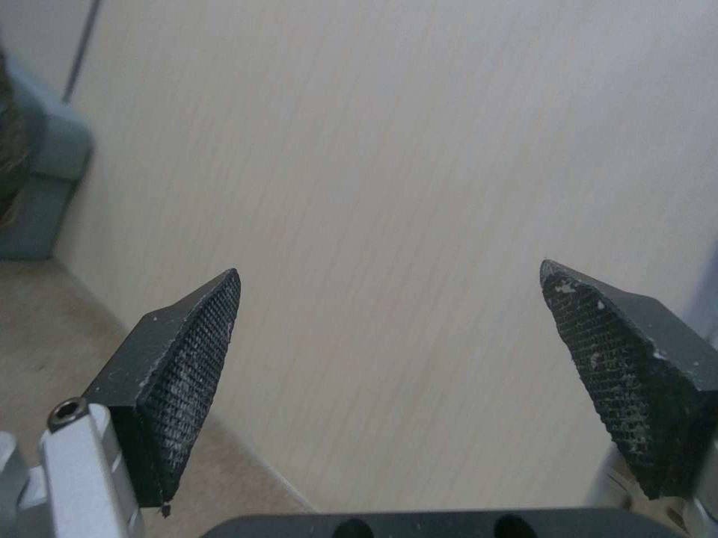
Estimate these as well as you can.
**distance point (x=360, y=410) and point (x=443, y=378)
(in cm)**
16.8 cm

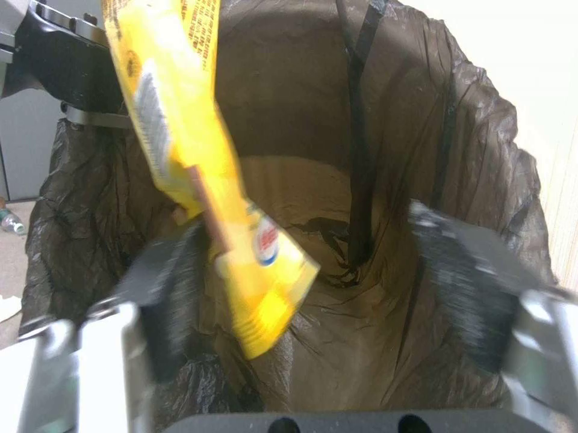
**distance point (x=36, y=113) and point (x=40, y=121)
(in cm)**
3.1 cm

